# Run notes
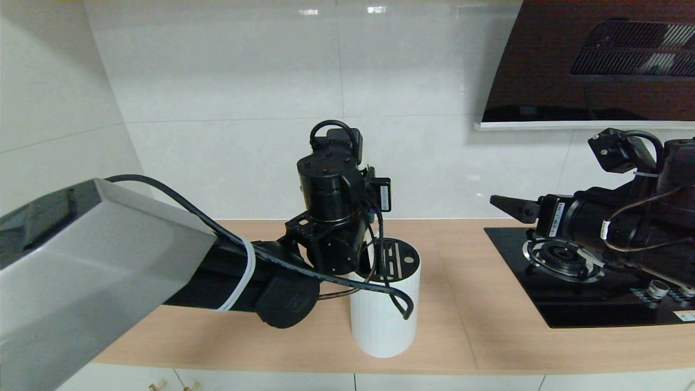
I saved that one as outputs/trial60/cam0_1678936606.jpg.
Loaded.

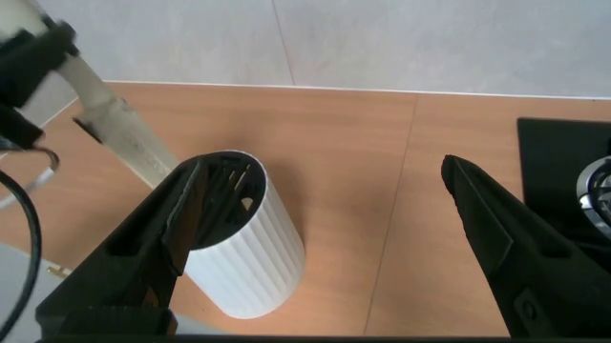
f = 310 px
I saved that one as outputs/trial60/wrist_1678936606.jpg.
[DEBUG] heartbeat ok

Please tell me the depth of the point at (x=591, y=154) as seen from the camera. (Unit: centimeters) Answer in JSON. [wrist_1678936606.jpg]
{"value_cm": 53.0}
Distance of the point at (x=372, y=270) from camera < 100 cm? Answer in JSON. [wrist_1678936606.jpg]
{"value": true}
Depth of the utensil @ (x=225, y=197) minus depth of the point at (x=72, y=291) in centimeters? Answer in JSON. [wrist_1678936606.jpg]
{"value_cm": 29.8}
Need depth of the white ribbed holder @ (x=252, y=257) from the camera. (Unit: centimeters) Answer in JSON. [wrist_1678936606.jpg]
{"value_cm": 35.7}
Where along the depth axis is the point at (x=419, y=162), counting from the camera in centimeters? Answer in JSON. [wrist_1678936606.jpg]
{"value_cm": 60.1}
